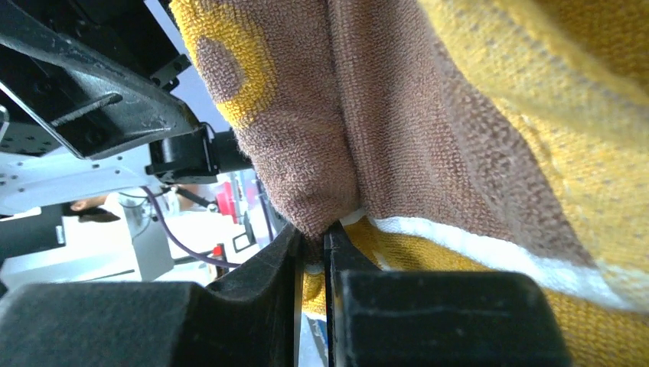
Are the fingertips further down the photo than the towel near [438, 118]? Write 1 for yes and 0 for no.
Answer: 1
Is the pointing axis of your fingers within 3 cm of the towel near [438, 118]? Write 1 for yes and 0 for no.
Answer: 0
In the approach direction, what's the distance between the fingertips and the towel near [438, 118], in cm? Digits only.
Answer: 0.6
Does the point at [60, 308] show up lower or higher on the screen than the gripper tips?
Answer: lower
